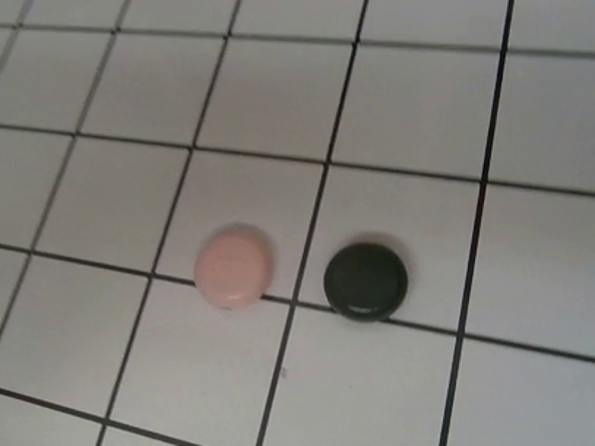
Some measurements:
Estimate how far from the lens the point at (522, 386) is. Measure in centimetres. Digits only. 32.6
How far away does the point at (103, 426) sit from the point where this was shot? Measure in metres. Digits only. 0.345
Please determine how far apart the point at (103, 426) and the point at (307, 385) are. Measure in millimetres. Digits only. 133
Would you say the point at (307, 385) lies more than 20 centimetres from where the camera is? yes
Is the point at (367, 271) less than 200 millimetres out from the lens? no
